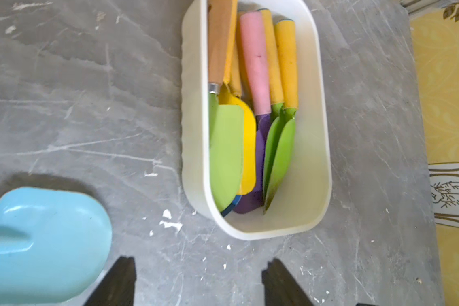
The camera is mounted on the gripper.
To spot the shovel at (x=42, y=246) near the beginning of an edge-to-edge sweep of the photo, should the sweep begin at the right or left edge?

Left.

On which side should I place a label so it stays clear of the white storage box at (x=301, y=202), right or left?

Left.

